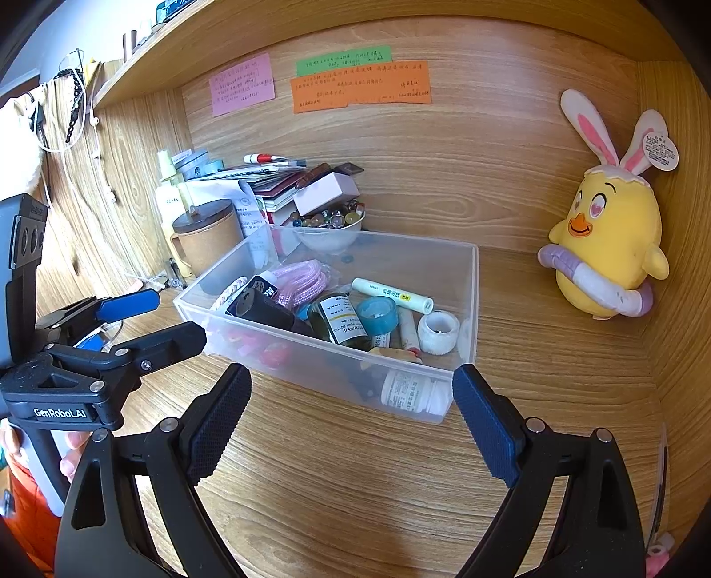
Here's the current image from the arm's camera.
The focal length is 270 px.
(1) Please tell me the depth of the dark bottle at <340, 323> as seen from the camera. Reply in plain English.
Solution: 223 millimetres.
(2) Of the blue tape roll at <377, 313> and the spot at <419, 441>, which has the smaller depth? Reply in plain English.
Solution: The spot at <419, 441>, I think.
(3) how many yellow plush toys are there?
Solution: just one
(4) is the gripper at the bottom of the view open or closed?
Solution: it's open
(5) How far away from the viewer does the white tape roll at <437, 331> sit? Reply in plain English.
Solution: Estimated at 247 millimetres.
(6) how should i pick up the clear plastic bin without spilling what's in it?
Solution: grip it firmly by opposite sides and keep it level as you lift.
